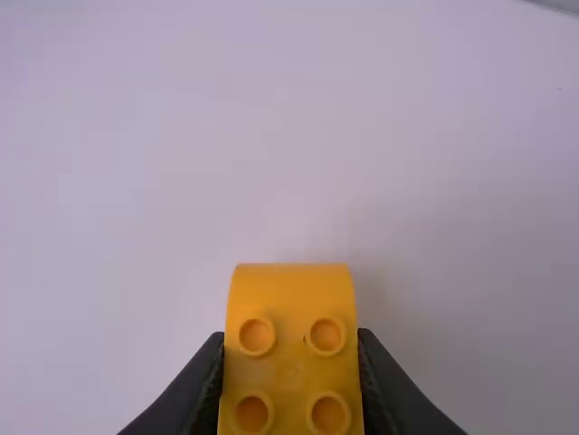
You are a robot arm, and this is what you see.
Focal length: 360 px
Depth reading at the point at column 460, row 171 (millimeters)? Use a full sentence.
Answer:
Measured from the camera, the point at column 460, row 171 is 131 millimetres away.
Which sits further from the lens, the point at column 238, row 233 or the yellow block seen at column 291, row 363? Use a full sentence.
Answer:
Given the yellow block seen at column 291, row 363 and the point at column 238, row 233, the farther one from the lens is the point at column 238, row 233.
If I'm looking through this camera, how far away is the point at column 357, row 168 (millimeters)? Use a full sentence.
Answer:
The estimated depth of the point at column 357, row 168 from the camera is 140 millimetres.
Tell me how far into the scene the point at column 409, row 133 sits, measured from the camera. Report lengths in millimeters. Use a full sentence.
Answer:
From the viewpoint of this photo, the point at column 409, row 133 is 140 millimetres away.
